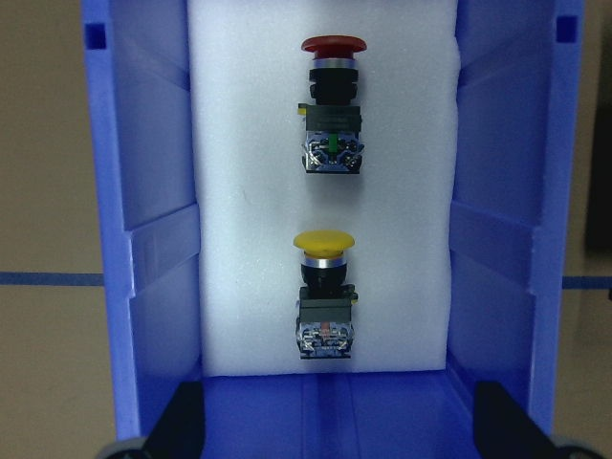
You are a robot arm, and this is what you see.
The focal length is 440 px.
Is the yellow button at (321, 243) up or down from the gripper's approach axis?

Up

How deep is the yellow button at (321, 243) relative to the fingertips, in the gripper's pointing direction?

Roughly 0.137m

